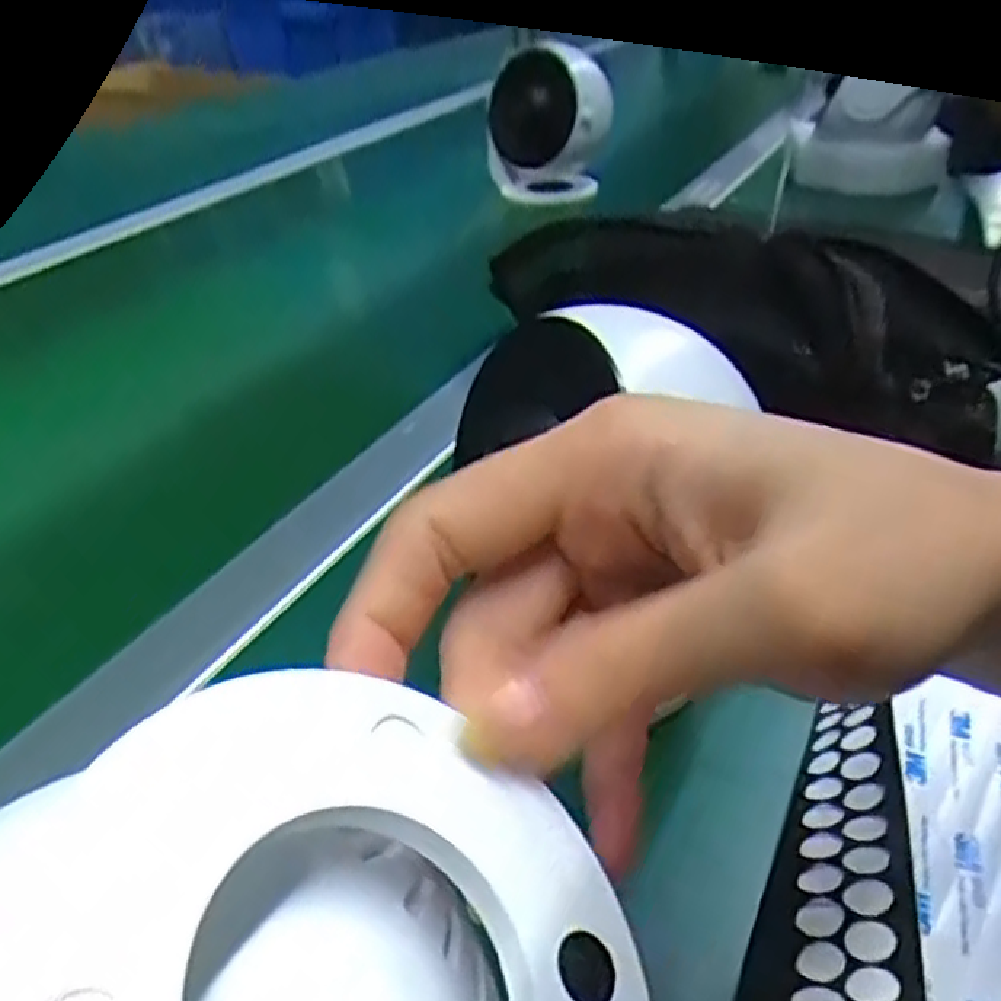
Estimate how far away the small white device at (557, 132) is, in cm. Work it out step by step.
Opposite edges: (550, 40), (550, 206)
Physical size ≈ 13.8 cm
Apparent size = 206 − 40 = 166 px
Focal length ≈ 950 px
Distance = focal length × physical size ÷ apparent size = 950 × 13.8 ÷ 166 = 79.0 cm
